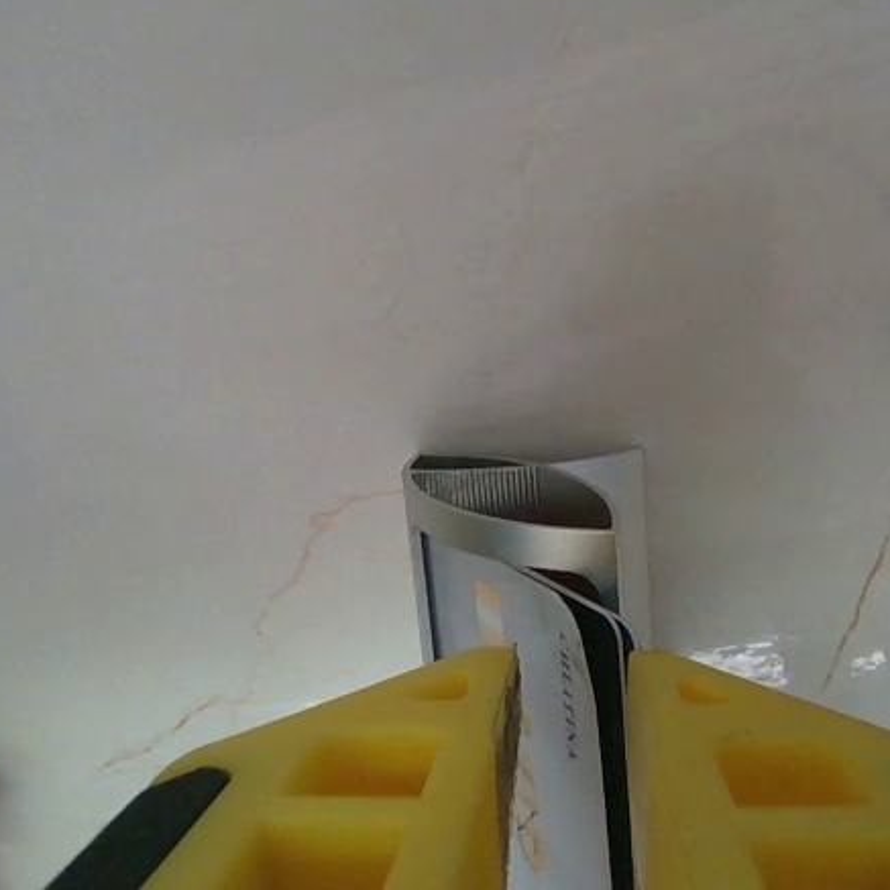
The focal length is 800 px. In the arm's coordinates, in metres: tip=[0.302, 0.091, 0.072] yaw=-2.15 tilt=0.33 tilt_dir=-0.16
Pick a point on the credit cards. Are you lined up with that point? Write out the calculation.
Credit cards: pixel (528, 534)
Spot straight below the gripper: (583, 650)
Gap right in the picture ~ -0.010 m
Gap up in the picture ~ 0.010 m
Picture right, in the arm's axes = (cos(yaw), sin(yaw)) = (cos(-2.15), sin(-2.15)) = (-0.547, -0.837)
Picture up, in the arm's axes = (-sin(yaw), cos(yaw)) = (0.837, -0.547)
Move = gap right * picture right + gap up * picture up = -0.010 * (-0.547, -0.837) + 0.010 * (0.837, -0.547) = (0.014, 0.003) m
Goal = tip + move = (0.302, 0.091) + (0.014, 0.003) = (0.316, 0.094) m
Distance to move = sqrt(0.014**2 + 0.003**2) = 0.014 m
Lined up (within 0.02 m)? 0.014 < 0.02, so yes
